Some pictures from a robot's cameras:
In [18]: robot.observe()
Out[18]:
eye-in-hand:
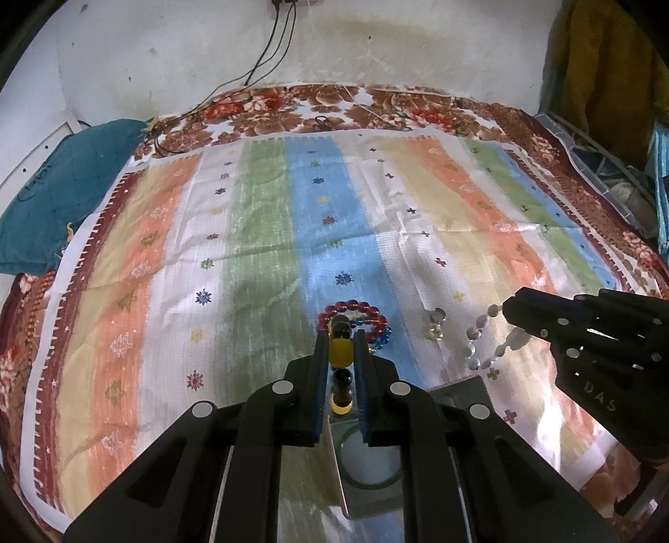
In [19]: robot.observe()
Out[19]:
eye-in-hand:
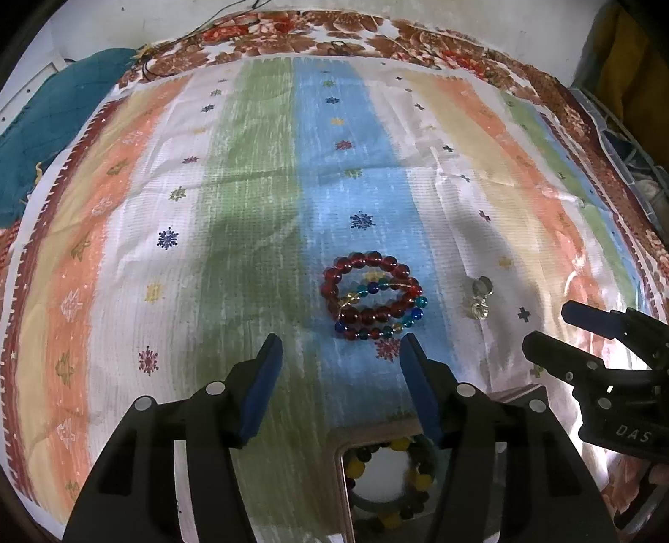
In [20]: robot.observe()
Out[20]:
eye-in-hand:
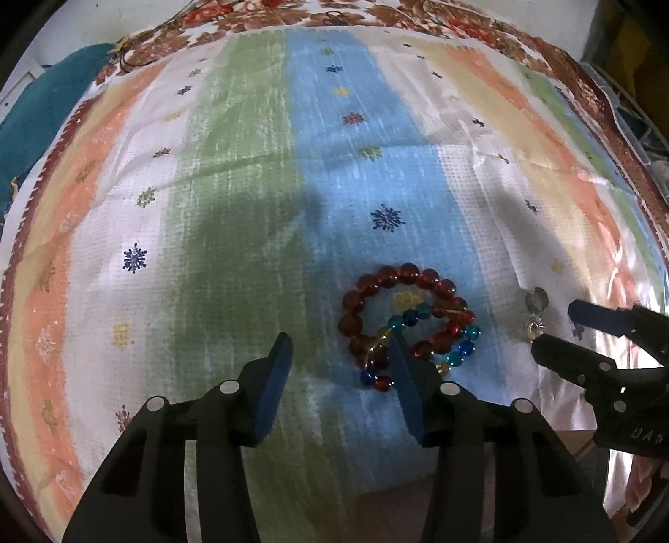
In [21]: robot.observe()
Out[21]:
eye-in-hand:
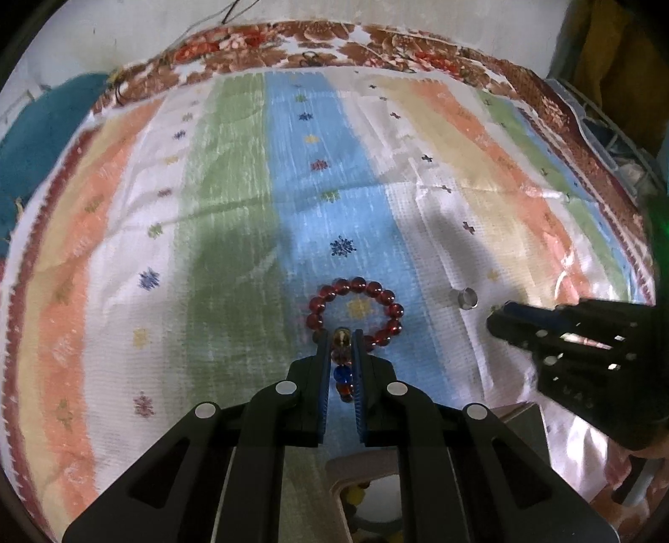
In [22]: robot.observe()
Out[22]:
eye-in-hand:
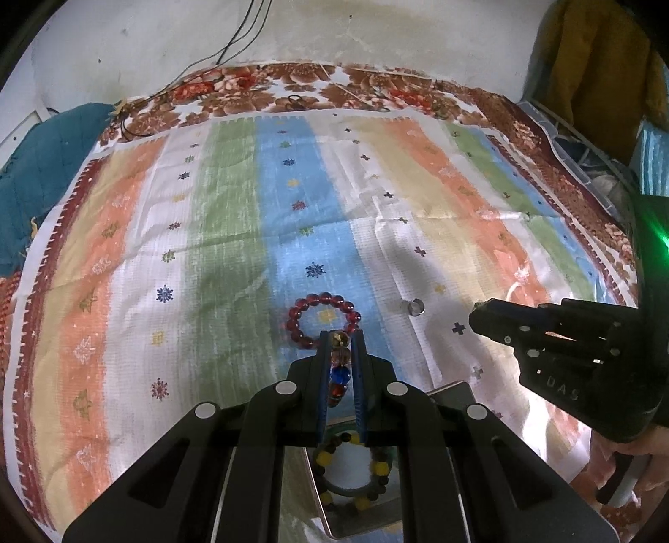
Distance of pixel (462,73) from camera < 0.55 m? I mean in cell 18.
no
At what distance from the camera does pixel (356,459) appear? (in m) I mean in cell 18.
roughly 0.197 m
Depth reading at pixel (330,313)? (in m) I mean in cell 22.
roughly 0.277 m
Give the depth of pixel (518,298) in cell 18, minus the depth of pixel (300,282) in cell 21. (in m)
-0.082 m
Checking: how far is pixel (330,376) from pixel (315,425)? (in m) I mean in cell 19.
roughly 0.038 m
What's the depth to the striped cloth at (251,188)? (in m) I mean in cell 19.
roughly 0.243 m
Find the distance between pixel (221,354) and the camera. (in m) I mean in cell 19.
roughly 0.168 m
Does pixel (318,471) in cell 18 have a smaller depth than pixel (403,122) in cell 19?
yes
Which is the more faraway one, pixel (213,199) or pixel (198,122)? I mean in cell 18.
pixel (198,122)
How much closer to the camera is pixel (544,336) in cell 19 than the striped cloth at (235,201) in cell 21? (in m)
0.145 m
